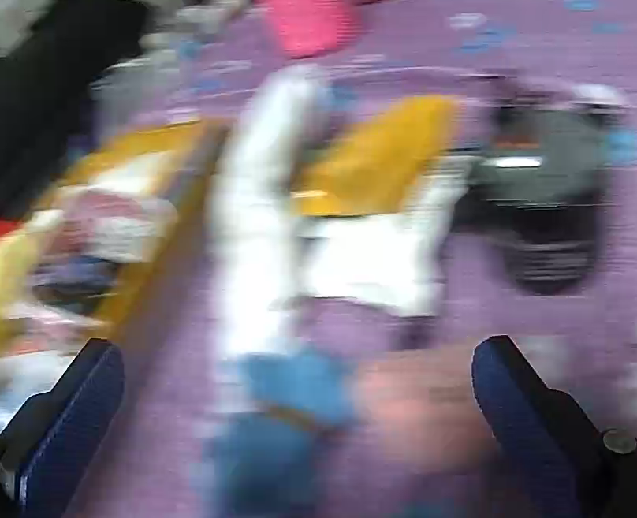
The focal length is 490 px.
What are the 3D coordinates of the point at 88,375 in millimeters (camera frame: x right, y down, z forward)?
(-49, 26, 95)

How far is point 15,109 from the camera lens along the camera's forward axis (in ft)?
3.470

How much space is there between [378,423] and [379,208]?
97mm

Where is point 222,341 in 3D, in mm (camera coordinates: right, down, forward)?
(-49, 43, 246)

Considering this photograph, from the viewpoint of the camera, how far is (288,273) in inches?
9.70

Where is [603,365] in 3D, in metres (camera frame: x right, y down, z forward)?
(0.110, 0.044, 0.163)

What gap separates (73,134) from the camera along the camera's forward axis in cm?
115.9

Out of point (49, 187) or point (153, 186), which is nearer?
point (153, 186)

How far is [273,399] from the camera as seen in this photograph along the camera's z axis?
0.682ft

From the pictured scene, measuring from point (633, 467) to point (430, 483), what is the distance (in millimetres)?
105

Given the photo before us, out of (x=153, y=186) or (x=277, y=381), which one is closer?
(x=277, y=381)

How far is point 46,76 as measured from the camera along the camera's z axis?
1.117m

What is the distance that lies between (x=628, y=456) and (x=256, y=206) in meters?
0.216

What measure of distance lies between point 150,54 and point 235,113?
923mm

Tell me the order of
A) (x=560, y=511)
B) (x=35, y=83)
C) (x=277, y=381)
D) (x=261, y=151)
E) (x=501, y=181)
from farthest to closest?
(x=35, y=83) > (x=261, y=151) > (x=277, y=381) > (x=501, y=181) > (x=560, y=511)

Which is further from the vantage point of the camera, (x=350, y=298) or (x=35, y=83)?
(x=35, y=83)

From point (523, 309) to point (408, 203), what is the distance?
0.231 ft

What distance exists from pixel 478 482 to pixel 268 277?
0.140m

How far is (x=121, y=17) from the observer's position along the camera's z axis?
126.4 centimetres

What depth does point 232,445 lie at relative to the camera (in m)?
0.203

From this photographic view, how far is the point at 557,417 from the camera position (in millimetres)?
86

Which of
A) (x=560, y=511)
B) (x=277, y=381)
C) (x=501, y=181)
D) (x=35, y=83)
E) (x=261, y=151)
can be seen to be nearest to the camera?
(x=560, y=511)

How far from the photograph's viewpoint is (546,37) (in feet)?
1.025
